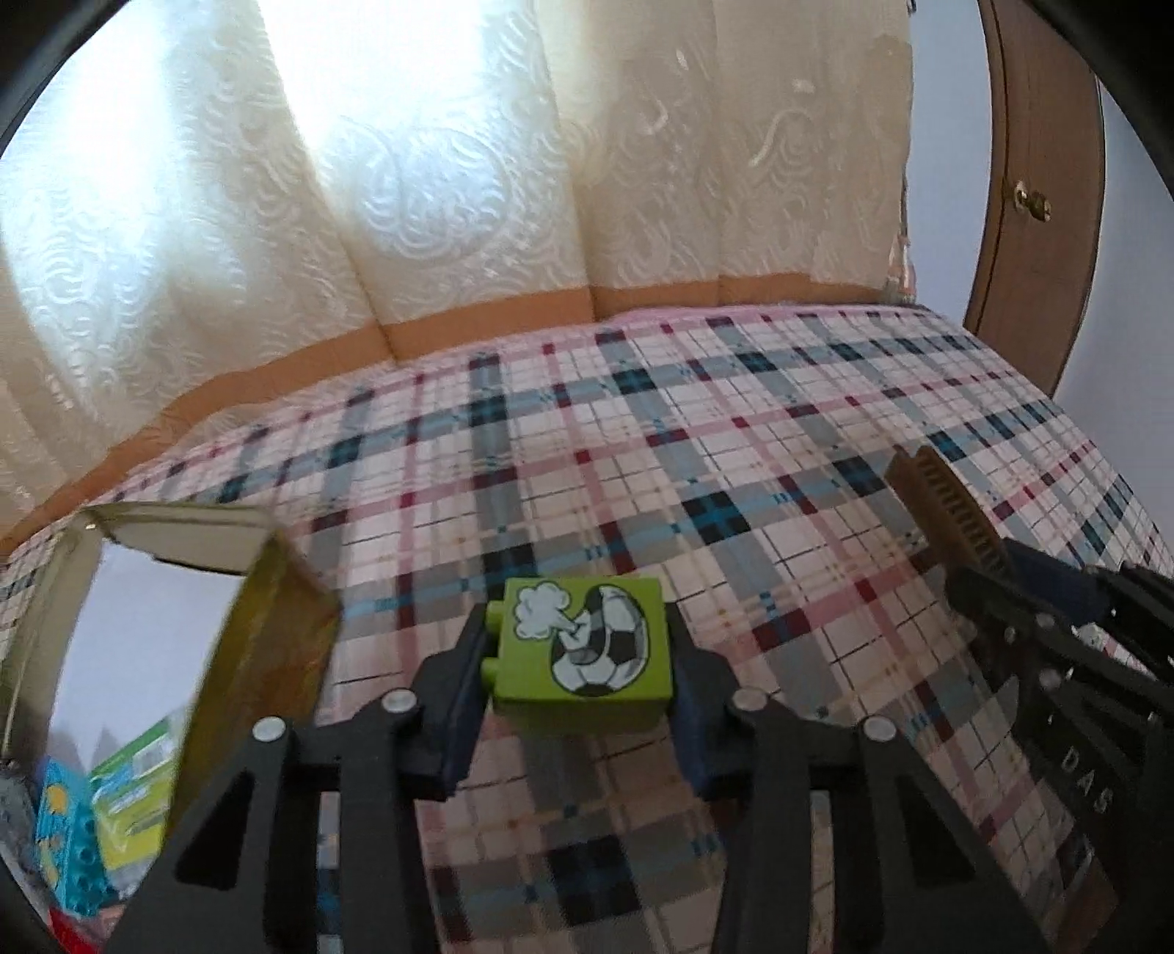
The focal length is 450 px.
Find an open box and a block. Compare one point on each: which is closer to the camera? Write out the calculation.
Open box: pixel (221, 588), depth ≈ 15.5 cm
Block: pixel (584, 650), depth ≈ 9.4 cm
Depths: 9.4 < 15.5
Closer: block
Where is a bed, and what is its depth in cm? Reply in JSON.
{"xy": [661, 441], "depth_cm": 21.0}
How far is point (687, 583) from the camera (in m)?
0.154
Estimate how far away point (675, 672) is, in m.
0.089
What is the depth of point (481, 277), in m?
0.261
